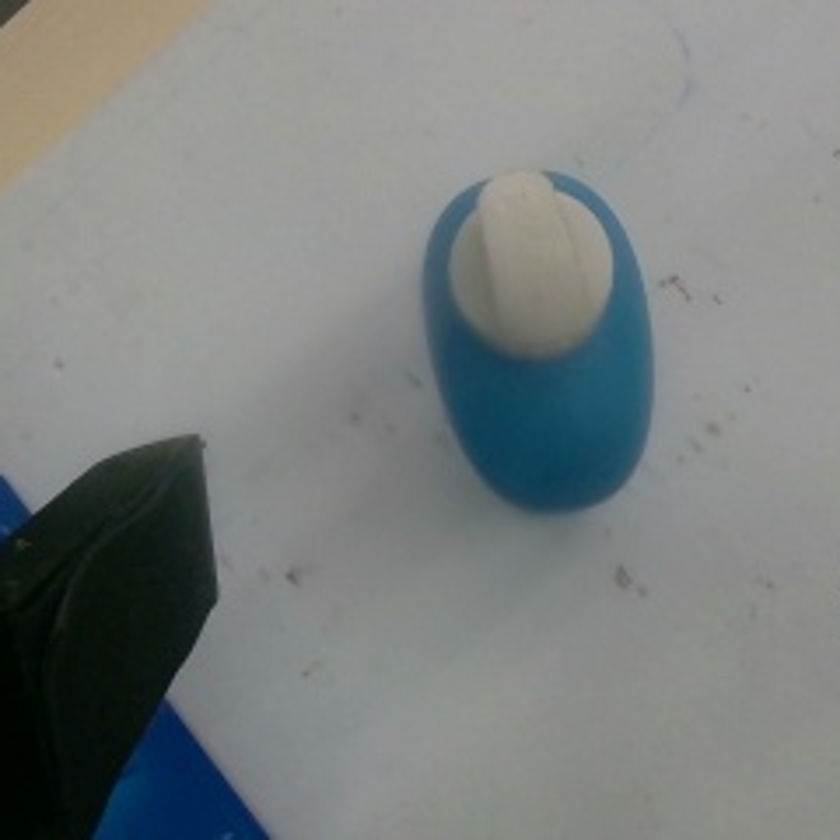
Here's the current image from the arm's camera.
**Question:** gripper aperture needed for the white cap?
1) 1.5 centimetres
2) 3.1 centimetres
3) 12.5 centimetres
4) 6.2 centimetres
**Answer:** 2

**Question:** Can you estimate how far the blue bottle located at [537, 302] is from the white cap located at [530, 250]?
**Answer:** 1.0 centimetres

